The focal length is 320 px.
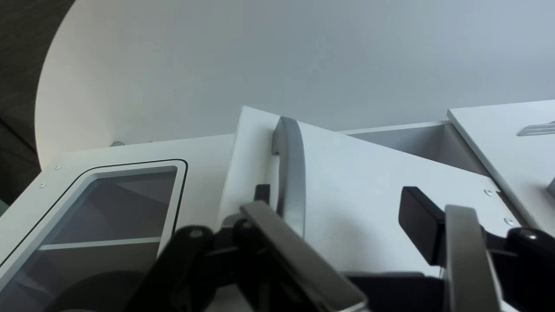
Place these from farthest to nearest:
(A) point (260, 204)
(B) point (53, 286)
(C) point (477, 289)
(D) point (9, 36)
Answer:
1. (D) point (9, 36)
2. (B) point (53, 286)
3. (A) point (260, 204)
4. (C) point (477, 289)

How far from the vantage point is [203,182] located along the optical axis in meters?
0.337

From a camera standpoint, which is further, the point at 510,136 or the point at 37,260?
the point at 510,136

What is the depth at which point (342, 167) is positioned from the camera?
234 mm

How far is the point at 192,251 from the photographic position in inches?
3.88

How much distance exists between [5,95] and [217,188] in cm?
143.8

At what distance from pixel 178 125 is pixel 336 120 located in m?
0.232

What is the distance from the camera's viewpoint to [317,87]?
429 mm

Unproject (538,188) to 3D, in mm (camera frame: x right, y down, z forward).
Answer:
(217, 26, 266)

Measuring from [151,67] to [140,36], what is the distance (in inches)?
1.58

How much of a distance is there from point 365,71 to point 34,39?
1.262m

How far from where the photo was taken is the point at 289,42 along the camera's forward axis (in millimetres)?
394

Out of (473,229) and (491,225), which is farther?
(491,225)

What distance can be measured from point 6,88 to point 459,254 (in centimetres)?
165.6

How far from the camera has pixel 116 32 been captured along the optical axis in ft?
1.287

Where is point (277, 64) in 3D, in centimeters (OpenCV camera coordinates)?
(-0.2, -12.1, 41.2)

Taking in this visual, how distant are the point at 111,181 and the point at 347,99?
0.320 metres

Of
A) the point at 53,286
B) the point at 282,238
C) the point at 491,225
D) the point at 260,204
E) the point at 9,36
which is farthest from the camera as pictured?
the point at 9,36

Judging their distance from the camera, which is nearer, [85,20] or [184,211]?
[184,211]

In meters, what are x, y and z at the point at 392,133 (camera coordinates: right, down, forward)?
(0.140, -0.030, 0.393)

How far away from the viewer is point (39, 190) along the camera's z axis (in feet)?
1.203

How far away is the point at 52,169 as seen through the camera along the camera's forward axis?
39.7 centimetres

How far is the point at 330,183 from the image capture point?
0.216 meters
